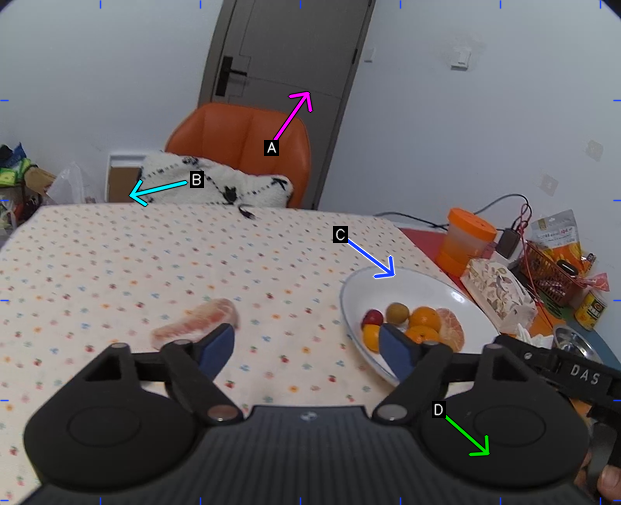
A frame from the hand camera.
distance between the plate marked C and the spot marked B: 149.7 centimeters
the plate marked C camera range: 35.3 centimeters
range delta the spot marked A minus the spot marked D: 146.3 centimeters
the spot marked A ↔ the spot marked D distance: 177.8 centimeters
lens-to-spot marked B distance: 133.6 centimeters
